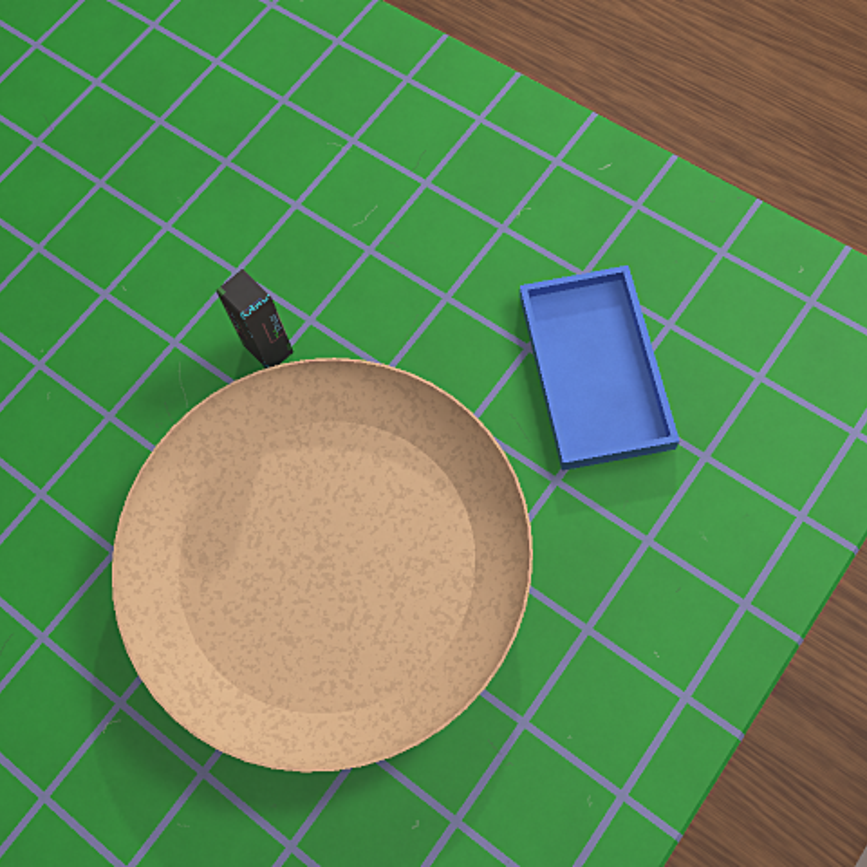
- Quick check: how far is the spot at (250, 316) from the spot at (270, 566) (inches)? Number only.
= 4.7
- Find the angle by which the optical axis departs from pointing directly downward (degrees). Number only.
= 22
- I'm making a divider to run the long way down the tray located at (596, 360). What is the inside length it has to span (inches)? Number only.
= 3.6
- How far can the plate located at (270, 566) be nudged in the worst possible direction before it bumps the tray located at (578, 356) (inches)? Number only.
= 1.1
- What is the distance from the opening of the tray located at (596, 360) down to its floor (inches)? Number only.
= 0.3
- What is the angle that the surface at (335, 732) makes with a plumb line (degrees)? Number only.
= 60
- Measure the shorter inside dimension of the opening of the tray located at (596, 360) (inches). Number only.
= 2.0
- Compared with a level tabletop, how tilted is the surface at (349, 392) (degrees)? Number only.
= 33
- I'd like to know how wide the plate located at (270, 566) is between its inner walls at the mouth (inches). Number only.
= 7.5
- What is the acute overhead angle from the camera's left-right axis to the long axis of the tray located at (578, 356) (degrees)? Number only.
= 80
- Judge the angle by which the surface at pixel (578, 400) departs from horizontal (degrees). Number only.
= 0
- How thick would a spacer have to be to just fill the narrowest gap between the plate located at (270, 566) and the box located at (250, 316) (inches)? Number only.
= 0.4
